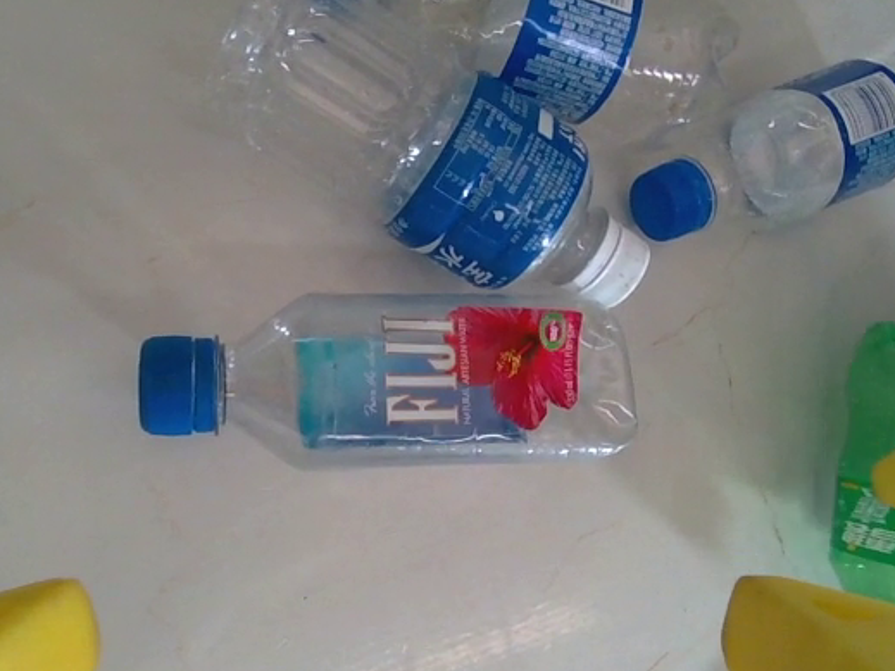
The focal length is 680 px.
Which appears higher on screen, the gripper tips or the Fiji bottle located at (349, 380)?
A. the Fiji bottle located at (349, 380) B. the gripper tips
A. the Fiji bottle located at (349, 380)
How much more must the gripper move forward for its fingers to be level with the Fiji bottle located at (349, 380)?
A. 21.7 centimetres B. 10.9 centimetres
B. 10.9 centimetres
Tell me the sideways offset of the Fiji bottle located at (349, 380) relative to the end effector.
1.7 centimetres to the left
